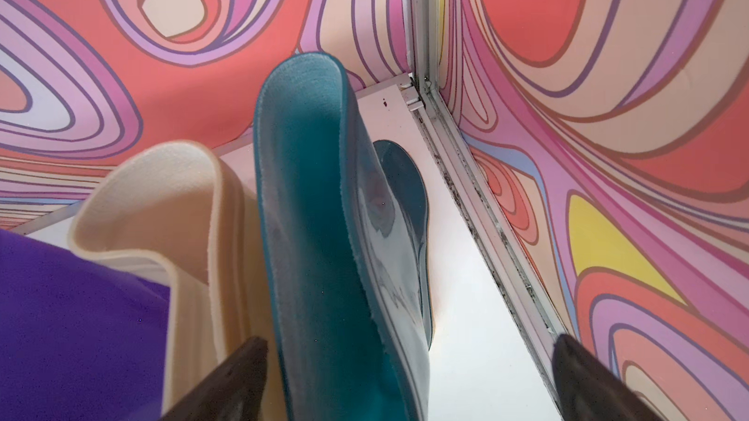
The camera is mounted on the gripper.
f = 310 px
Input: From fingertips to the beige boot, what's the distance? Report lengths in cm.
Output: 12.2 cm
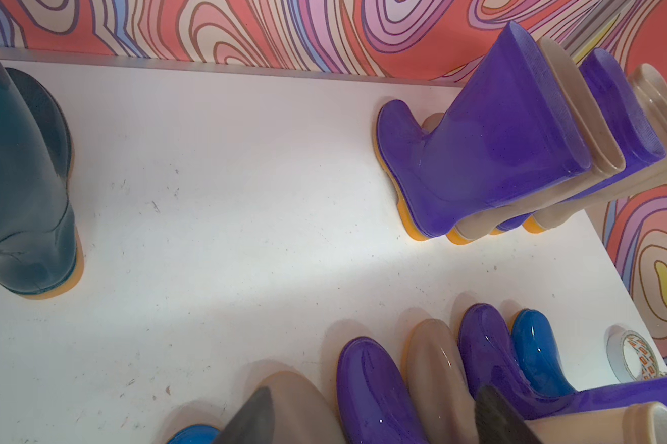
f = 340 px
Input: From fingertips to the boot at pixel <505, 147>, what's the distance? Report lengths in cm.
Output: 33.7 cm
